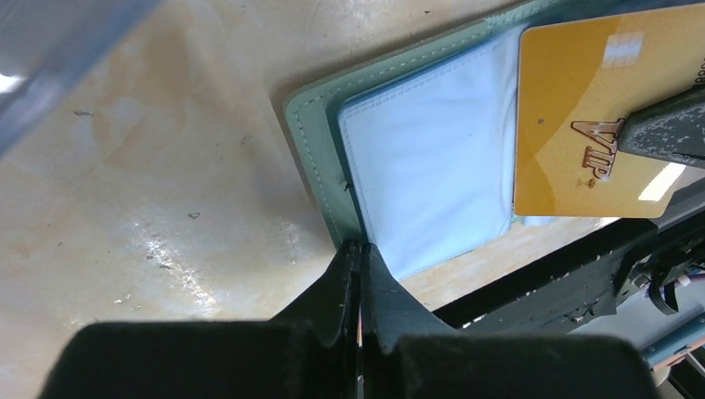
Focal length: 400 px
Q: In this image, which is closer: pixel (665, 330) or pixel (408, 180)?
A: pixel (408, 180)
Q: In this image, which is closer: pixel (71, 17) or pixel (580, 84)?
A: pixel (71, 17)
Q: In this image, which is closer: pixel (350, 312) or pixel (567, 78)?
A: pixel (350, 312)
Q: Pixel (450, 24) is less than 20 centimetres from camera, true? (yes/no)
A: yes
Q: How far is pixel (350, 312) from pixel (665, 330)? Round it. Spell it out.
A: sixty-two centimetres
